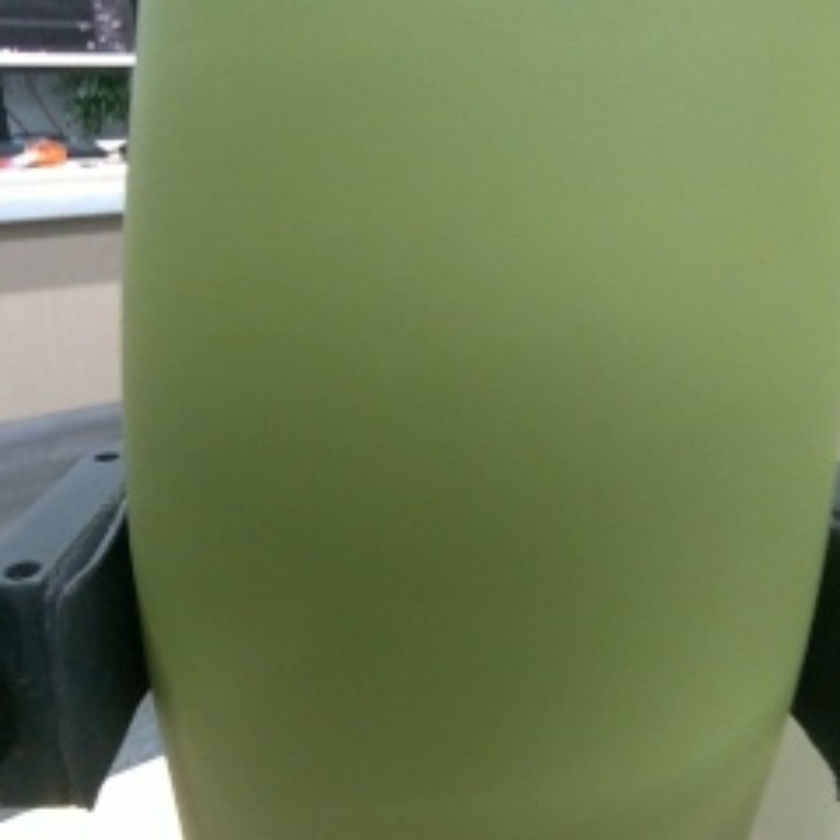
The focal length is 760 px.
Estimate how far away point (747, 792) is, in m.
0.075
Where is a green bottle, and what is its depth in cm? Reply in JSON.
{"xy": [491, 208], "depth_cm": 5.0}
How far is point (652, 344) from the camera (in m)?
0.053
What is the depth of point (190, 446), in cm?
6.2
